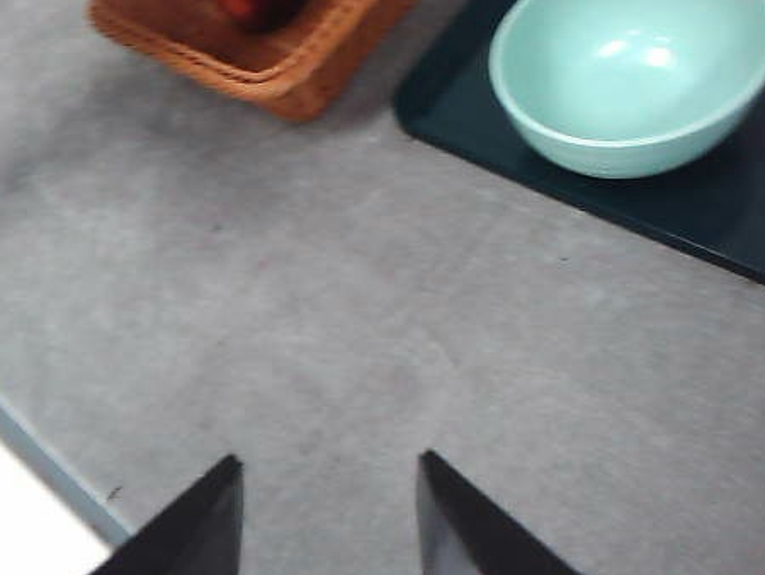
<question>How far in front of the tool tip does the teal bowl at <636, 55> sit along the tool axis, ignoring sideways offset in centimetres? Number only.</question>
<answer>31.3</answer>
<question>How far in front of the tool tip does the dark tray at <764, 208> sit along the tool axis, ignoring sideways offset in centimetres? Number only.</question>
<answer>23.1</answer>
<question>In the wrist cam view, is the teal bowl at <636, 55> up or down from where the gripper points, and by how much in centimetres?</question>
<answer>up by 4.4</answer>
